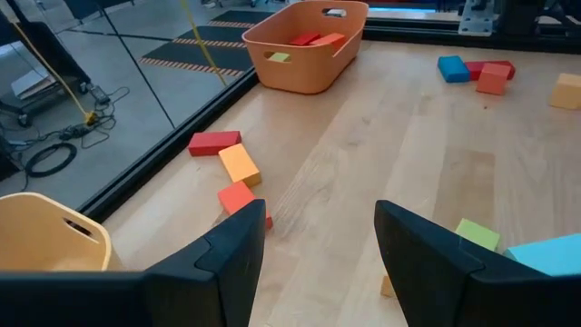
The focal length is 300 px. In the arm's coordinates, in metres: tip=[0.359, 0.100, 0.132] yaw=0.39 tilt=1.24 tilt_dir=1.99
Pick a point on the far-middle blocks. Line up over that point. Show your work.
Far-middle blocks: at (238, 167)
Spot straight below the gripper: below the picture
Offset right in the picture ≈ -0.081 m
Offset up in the picture ≈ 0.175 m
Picture right, in the arm's axes = (cos(yaw), sin(yaw)) = (cos(0.39), sin(0.39)) = (0.925, 0.380)
Picture up, in the arm's axes = (-sin(yaw), cos(yaw)) = (-0.380, 0.925)
Move = offset right × picture right + offset up × picture up = -0.081 × (0.925, 0.380) + 0.175 × (-0.380, 0.925) = (-0.141, 0.131) m
New position = tip + move = (0.359, 0.100) + (-0.141, 0.131) = (0.218, 0.231) m
Length of the move = √((-0.141)² + 0.131²) = 0.192 m
Lined up before moving (within 0.02 m)? 0.192 ≥ 0.02, so no
